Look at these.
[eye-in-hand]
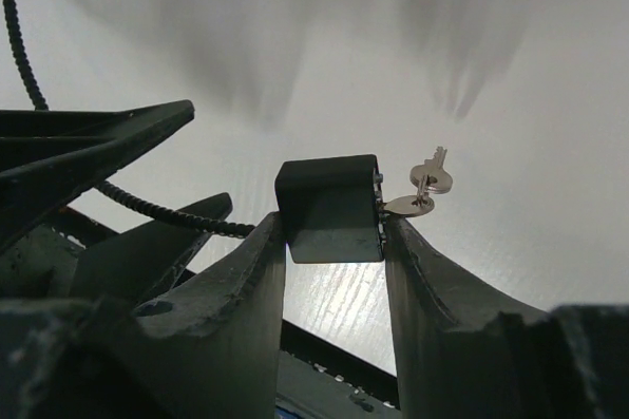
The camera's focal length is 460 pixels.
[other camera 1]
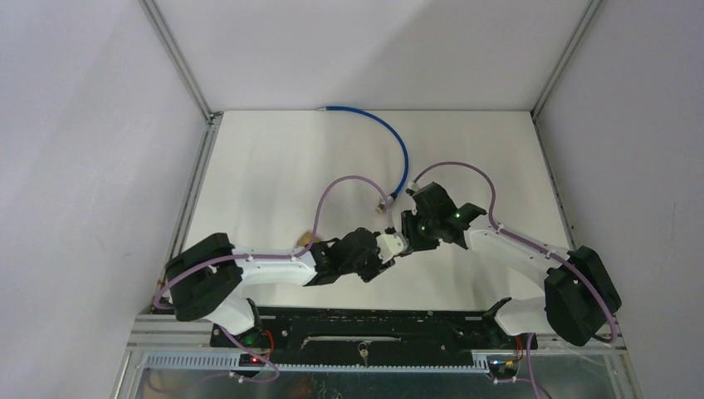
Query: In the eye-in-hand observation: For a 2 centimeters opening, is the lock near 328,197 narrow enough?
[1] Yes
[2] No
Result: [2] No
